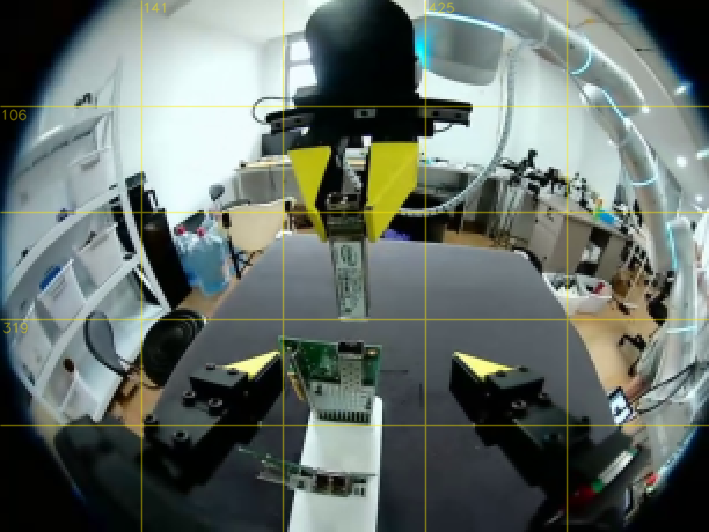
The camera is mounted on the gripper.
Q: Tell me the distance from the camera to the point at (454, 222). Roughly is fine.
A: 8 feet from the camera.
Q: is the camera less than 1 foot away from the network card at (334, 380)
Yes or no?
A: yes
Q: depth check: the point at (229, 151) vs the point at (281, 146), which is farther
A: The point at (281, 146), it's more distant.
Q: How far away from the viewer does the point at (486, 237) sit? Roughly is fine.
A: About 8 feet from the camera.
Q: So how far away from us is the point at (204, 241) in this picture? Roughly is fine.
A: It's 4 feet away.
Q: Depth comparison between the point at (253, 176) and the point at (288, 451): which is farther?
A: My answer is the point at (253, 176).
